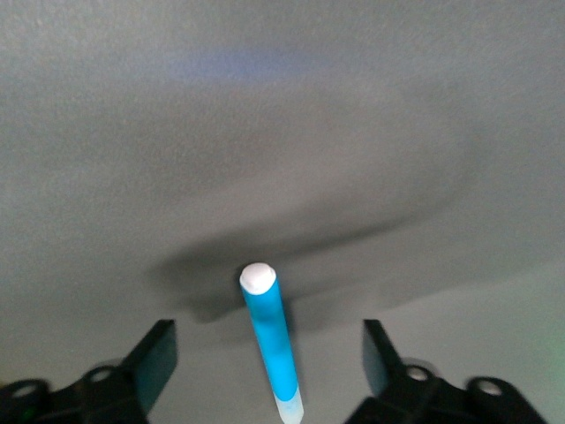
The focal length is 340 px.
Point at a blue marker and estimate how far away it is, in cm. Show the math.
Location: (269, 337)
Edges: (259, 347), (289, 340)
Size in the image = √((289 − 259)² + (347 − 340)²) = 31 px
True size ≈ 1.5 cm
Distance = focal length × true size ÷ size in the image = 340 × 1.5 ÷ 31 = 16.5 cm
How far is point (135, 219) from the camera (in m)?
0.129
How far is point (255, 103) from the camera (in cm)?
10.8
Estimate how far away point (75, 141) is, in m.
0.109
